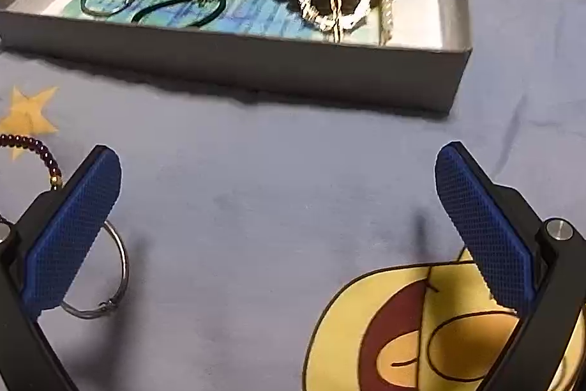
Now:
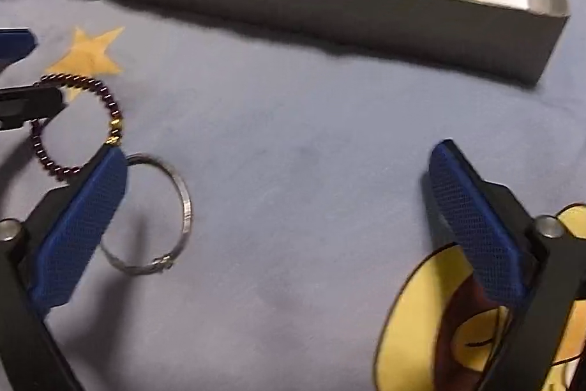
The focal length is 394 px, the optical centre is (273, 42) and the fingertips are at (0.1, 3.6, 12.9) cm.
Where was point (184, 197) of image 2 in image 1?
[120, 246]
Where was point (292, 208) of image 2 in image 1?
[217, 252]
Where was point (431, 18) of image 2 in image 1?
[339, 63]
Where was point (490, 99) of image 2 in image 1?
[400, 136]
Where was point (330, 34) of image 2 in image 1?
[245, 82]
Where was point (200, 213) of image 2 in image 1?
[136, 260]
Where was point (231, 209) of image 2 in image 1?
[164, 256]
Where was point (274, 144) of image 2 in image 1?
[198, 195]
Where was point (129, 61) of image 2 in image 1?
[64, 120]
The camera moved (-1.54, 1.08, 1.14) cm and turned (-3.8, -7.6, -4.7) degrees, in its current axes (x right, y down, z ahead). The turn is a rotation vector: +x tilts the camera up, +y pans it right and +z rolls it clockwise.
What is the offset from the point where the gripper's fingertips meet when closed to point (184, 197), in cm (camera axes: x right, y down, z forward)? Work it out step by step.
Same point in image 1: (120, 246)
Lens distortion: too large to triangulate
Depth by eye ~ 13.5 cm
Right of the camera ~ -3.3 cm
Down from the camera ~ 5.7 cm
Offset = (right, down, depth) - fingertips = (-3.3, 5.7, 13.5) - (0.1, 3.6, 12.9) = (-3.4, 2.1, 0.6) cm
Is that point where the fingertips would close? no
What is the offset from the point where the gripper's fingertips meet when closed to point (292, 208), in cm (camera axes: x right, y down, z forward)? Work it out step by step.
Same point in image 1: (217, 252)
Lens distortion: too large to triangulate
Depth by eye ~ 12.3 cm
Right of the camera ~ 0.6 cm
Down from the camera ~ 5.6 cm
Offset = (right, down, depth) - fingertips = (0.6, 5.6, 12.3) - (0.1, 3.6, 12.9) = (0.5, 2.0, -0.6) cm
Is that point where the fingertips would close? maybe
